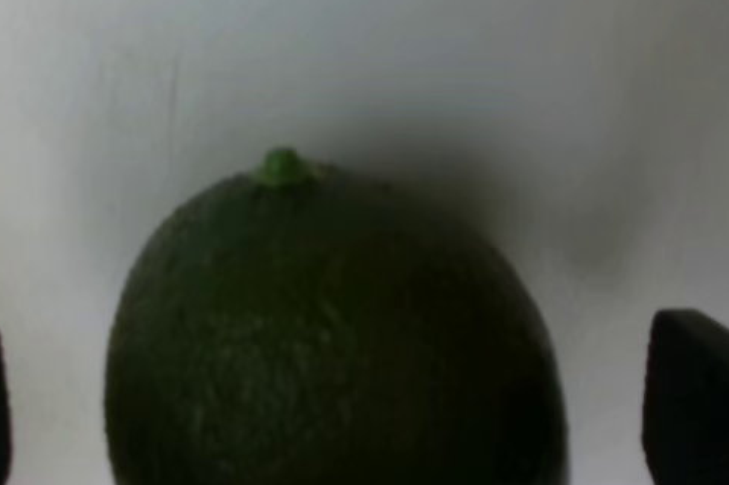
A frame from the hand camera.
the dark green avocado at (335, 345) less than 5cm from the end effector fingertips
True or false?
True.
